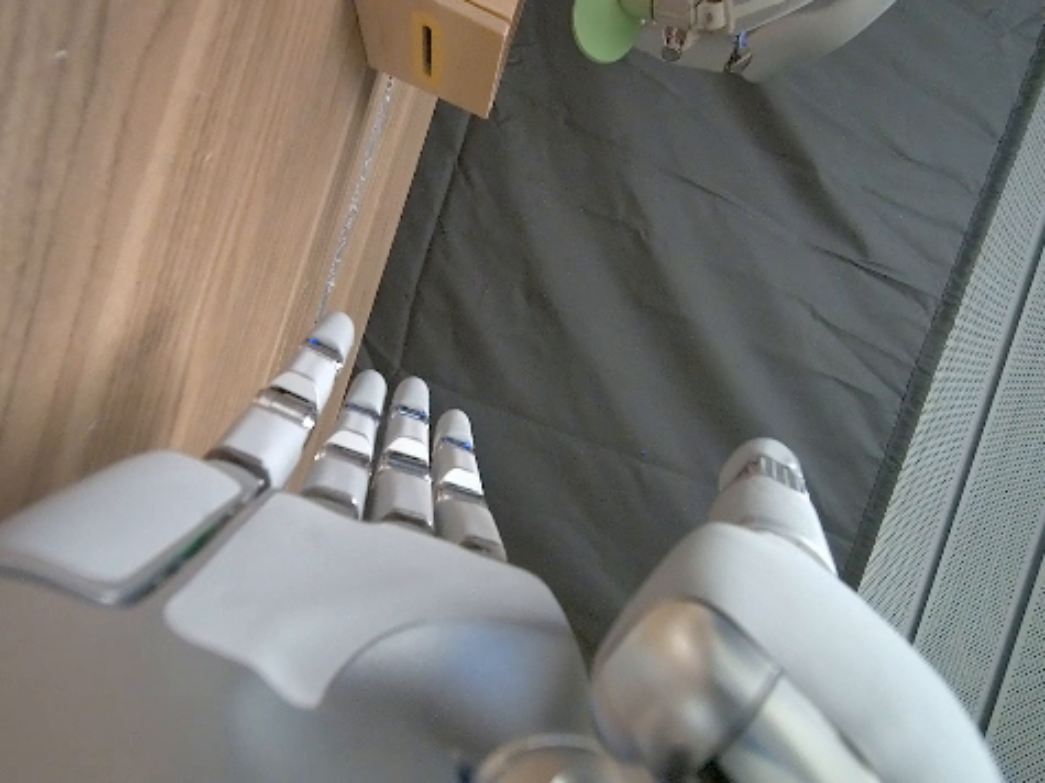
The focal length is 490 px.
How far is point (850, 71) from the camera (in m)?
0.71
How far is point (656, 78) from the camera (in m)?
0.69
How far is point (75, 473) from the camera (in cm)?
17.1
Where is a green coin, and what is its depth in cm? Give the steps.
Pixel: (606, 27)
Opposite edges: (575, 27), (639, 27)
Span in pixels = 639 − 575 = 64 px
Physical span ≈ 4.0 cm
Distance from the camera = focal length × physical span ÷ span in pixels = 490 × 4.0 ÷ 64 = 30.6 cm
